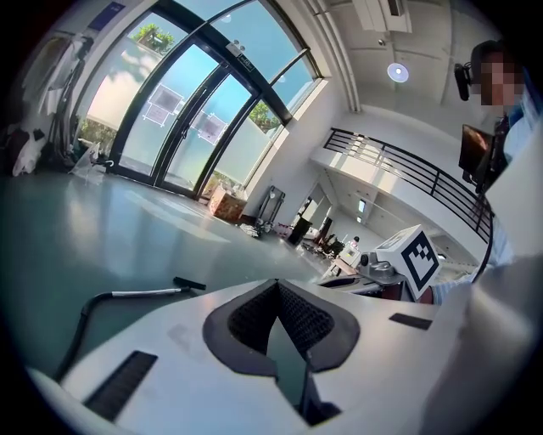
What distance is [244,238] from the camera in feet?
7.312

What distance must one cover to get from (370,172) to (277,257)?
2.768 meters

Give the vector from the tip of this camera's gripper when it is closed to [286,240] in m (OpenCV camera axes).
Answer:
(0.377, 0.664, 3.742)

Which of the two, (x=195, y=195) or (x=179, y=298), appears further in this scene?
(x=195, y=195)

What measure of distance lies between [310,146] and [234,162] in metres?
2.082

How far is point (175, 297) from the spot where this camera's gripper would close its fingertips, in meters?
1.029

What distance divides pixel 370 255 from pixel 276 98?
3.164m

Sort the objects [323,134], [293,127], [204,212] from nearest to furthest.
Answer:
[204,212]
[293,127]
[323,134]

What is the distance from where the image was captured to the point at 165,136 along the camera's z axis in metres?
1.417

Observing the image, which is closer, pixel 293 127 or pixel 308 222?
pixel 293 127

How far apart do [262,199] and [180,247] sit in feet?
7.398

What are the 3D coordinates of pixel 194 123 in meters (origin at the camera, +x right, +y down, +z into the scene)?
(-1.277, -1.518, 1.613)

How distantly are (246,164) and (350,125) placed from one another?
329.3 cm

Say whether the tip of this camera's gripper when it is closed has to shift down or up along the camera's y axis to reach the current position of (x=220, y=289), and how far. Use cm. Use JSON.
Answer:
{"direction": "down", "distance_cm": 58.1}

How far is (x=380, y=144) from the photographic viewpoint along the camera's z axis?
244.1 centimetres

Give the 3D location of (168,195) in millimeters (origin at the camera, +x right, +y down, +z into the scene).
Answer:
(-1766, -361, 1791)

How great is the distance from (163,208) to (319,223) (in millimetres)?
6848

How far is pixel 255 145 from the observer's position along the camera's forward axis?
2583 mm

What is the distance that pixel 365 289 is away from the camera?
0.109 m

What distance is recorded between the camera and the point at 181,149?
1716mm

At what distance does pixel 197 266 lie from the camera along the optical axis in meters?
1.060

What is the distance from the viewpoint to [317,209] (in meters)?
6.019

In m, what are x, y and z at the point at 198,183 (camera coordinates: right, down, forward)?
(-1.436, -0.651, 2.199)

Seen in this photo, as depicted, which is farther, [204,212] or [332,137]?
[332,137]

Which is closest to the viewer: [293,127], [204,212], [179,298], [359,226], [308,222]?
[179,298]

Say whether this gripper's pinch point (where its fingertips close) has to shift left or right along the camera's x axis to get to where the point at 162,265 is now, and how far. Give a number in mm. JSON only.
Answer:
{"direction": "left", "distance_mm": 908}

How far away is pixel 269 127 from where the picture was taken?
2551mm
